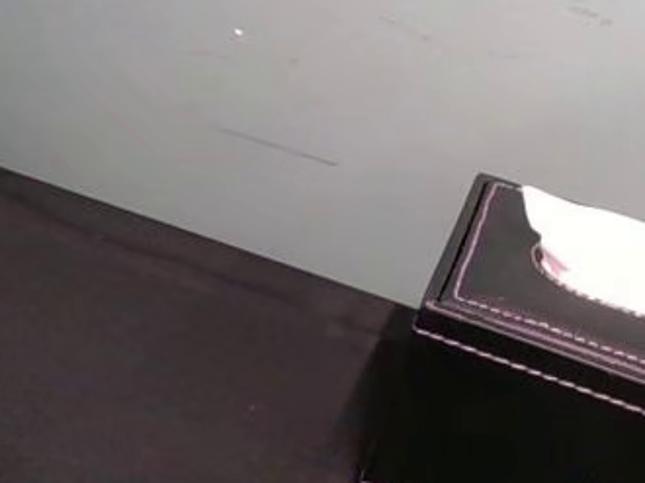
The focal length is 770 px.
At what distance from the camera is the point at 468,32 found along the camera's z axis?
1.953ft

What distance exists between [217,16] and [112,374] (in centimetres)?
40.9

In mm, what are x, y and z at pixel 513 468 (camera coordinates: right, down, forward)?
(65, 78, 261)

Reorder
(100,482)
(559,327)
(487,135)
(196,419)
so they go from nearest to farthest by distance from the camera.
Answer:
(559,327)
(100,482)
(196,419)
(487,135)

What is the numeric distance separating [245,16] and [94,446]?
44.5cm

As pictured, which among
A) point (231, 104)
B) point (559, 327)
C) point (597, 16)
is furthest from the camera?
point (231, 104)

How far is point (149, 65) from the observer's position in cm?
69.4

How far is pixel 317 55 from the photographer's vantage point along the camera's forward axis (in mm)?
642

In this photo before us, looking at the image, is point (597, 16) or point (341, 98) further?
point (341, 98)

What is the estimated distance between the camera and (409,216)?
67.4 cm

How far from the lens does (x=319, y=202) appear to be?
2.285 feet

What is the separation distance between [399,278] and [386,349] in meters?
0.324

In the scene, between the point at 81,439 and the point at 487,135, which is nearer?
the point at 81,439

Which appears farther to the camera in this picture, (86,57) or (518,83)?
(86,57)

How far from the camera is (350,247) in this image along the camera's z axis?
706mm

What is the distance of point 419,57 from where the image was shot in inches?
24.21

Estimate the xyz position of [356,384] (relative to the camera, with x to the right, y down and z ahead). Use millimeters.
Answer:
(16, 66, 353)

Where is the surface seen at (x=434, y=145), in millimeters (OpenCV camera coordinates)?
(92, -78, 640)

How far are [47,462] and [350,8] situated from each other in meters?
0.447

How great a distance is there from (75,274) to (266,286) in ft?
0.321

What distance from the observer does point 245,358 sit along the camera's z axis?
1.159 feet

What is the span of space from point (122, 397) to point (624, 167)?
441 millimetres

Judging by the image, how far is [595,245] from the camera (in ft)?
0.926
